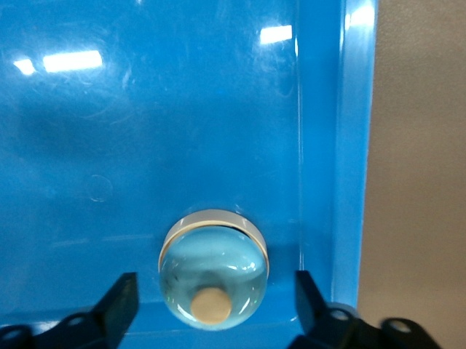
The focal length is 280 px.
How wide does the pale-blue domed bell at (x=214, y=270) measure?
Approximately 5.9 centimeters.
Need depth of the blue tray at (x=109, y=145) from the camera.
Approximately 15.1 centimeters.
Distance of the pale-blue domed bell at (x=214, y=270) from the lens?
Approximately 13.7 centimeters.
